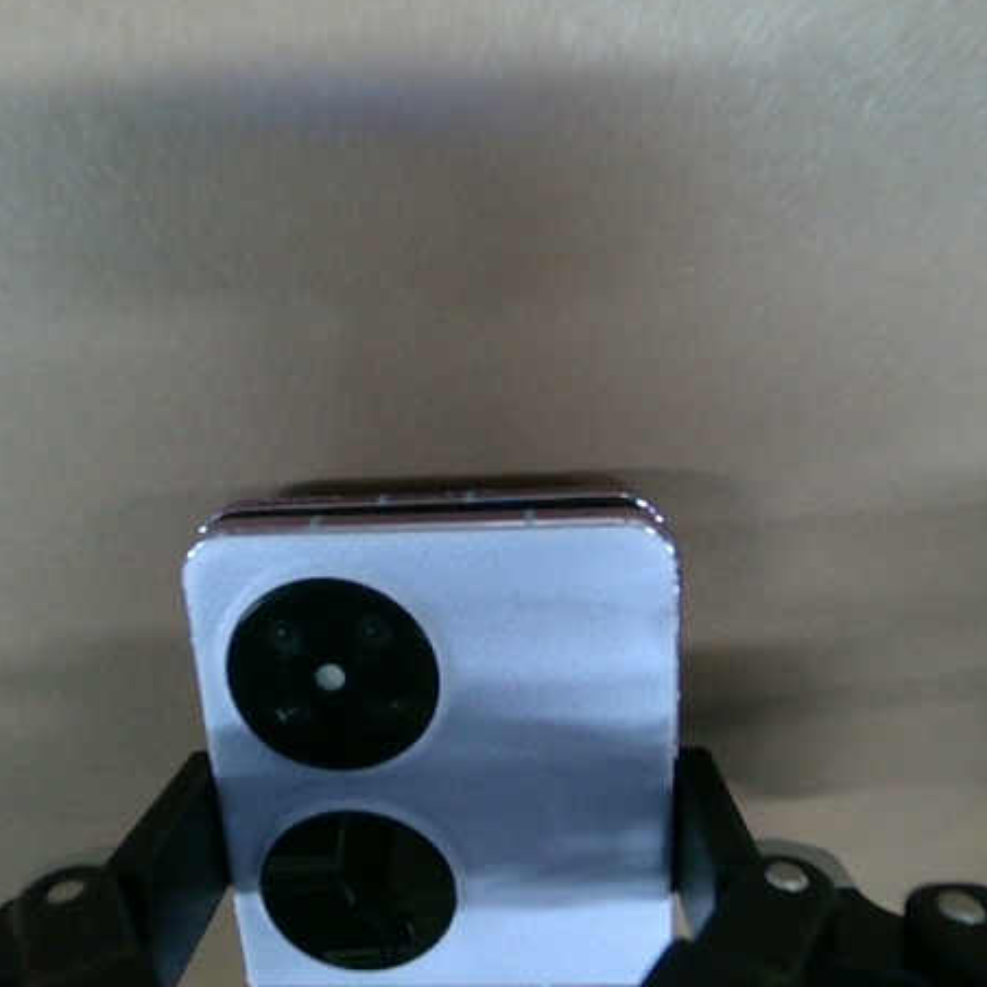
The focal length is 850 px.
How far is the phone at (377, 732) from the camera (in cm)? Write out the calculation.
True size ≈ 7.2 cm
Endpoints: (208, 732), (675, 732)
Size in pixels = 675 − 208 = 467 px
Distance from the camera = focal length × true size / size in pixels = 850 × 7.2 / 467 = 13.1 cm
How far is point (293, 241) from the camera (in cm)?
12.4
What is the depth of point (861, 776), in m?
0.15
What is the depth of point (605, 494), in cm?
13.1
